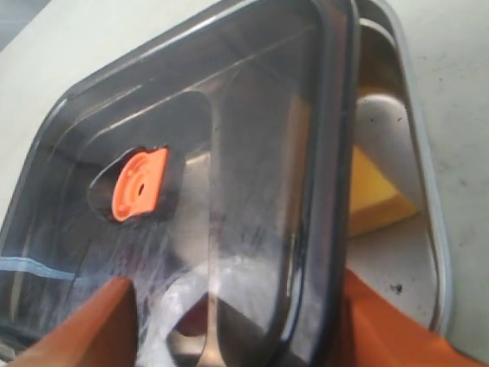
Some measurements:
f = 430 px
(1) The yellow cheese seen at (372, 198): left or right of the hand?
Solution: right
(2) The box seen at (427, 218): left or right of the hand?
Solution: right
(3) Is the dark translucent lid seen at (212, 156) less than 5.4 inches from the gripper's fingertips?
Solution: Yes.
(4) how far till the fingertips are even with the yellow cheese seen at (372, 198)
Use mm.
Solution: 55
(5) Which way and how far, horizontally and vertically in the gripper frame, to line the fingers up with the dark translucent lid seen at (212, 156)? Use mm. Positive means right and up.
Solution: (-6, 31)
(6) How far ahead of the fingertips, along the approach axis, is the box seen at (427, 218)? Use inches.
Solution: 2.3
